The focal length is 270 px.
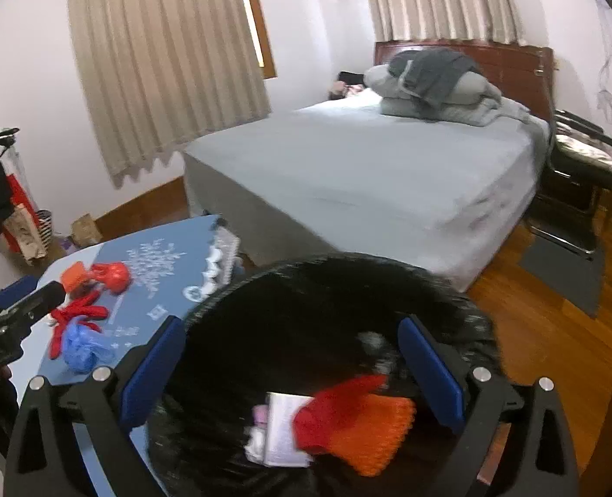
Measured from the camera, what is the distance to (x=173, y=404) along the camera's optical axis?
21.3 centimetres

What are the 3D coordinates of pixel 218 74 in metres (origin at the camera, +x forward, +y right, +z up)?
(1.820, -0.722, 1.479)

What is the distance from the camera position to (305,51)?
2.231 metres

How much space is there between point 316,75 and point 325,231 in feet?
8.641

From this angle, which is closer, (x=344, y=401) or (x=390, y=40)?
(x=344, y=401)

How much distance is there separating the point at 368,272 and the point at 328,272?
0.162 feet

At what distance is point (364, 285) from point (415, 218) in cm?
22.9

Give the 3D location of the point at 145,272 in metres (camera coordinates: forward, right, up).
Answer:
(0.405, -0.281, -0.043)

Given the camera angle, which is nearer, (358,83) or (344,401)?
(344,401)

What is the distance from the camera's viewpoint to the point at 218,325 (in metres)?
0.303

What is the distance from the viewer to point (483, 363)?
0.566ft

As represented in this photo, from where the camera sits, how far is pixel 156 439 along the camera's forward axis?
0.511 ft

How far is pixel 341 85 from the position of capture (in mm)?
2437

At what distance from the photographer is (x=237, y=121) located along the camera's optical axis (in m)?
2.123

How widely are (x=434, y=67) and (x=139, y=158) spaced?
2136 mm

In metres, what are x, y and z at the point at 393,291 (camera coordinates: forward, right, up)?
(0.301, 0.104, -0.051)

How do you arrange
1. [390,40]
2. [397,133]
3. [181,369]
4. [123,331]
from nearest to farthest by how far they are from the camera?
[181,369]
[123,331]
[397,133]
[390,40]

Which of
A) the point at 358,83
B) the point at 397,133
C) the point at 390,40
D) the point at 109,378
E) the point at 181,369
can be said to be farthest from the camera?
the point at 358,83

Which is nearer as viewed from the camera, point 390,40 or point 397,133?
point 397,133

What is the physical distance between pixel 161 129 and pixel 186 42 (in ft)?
2.594

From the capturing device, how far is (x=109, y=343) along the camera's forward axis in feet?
0.925

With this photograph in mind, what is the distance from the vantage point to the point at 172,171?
80.35 inches

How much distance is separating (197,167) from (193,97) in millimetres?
940
